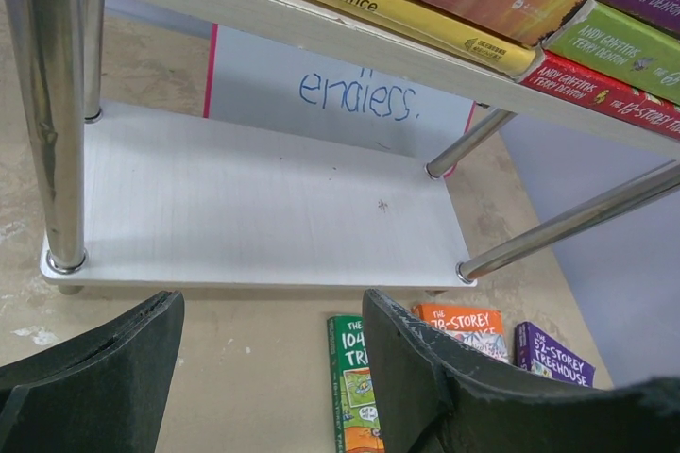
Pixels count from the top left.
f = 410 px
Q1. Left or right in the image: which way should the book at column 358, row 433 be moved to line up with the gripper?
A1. left

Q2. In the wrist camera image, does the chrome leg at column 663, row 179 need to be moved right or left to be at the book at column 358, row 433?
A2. left

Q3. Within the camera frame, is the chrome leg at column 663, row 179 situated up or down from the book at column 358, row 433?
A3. up

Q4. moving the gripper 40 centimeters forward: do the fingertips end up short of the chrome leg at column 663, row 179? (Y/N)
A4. N

